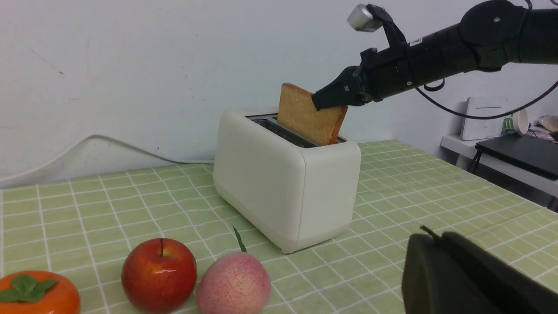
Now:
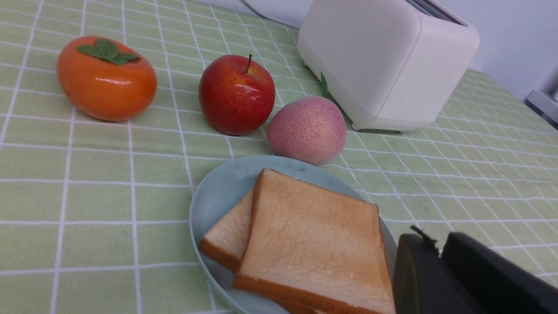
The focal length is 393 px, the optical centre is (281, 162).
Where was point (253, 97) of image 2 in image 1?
[173, 278]
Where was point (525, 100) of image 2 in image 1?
[440, 147]
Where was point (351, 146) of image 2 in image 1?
[284, 275]
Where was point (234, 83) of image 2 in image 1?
[152, 273]
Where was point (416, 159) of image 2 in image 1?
[348, 262]
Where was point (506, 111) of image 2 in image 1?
[421, 172]
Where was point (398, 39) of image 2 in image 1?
[290, 175]
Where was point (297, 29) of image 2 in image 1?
[215, 163]
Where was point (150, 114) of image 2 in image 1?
out of view
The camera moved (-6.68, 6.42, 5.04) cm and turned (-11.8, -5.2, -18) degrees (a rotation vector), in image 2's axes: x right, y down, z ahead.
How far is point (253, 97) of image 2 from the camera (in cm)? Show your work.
Same point in image 1: (173, 278)
Lens distortion: small
Corrected for the turn = (173, 278) rotated by (11.8, 5.2, 18) degrees = (196, 162)
Shift in y = 162 - 97 = 65 px
Pixels from centre = 162 - 162 = 0 px
Depth = (focal length * move down - pixels from centre * move ahead) / shift = (393 * 6.42 - 0 * 5.04) / 65 = (2523.06 - 0) / 65 = 2523.06 / 65 = 38.8 cm
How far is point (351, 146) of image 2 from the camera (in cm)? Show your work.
Same point in image 1: (284, 275)
Lens distortion: small
Corrected for the turn = (284, 275) rotated by (11.8, 5.2, 18) degrees = (297, 194)
Shift in x = 297 - 351 = -54 px
Pixels from centre = 297 - 281 = 16 px
Depth = (focal length * move right - pixels from centre * move ahead) / shift = (393 * (-6.68) - 16 * 5.04) / (-54) = (-2625.24 - 80.64) / (-54) = -2705.88 / (-54) = 50.1 cm
